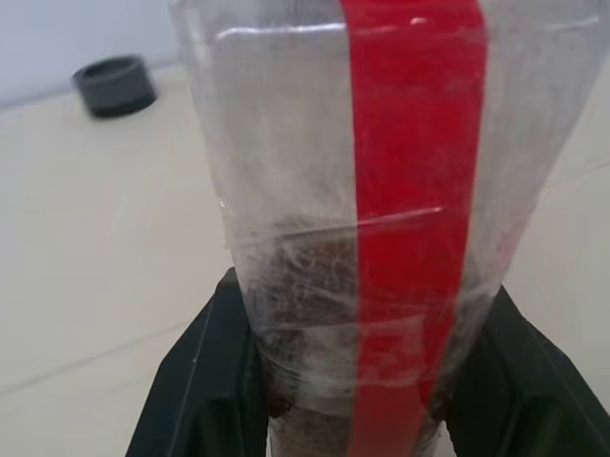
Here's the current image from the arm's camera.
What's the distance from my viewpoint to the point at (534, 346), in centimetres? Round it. approximately 6 cm
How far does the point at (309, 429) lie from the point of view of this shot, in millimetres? approximately 67 mm
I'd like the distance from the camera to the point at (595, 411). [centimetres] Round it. approximately 6 cm
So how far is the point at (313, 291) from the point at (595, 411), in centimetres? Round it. approximately 4 cm
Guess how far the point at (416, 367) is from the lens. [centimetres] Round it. approximately 6 cm
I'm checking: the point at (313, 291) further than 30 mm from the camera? yes
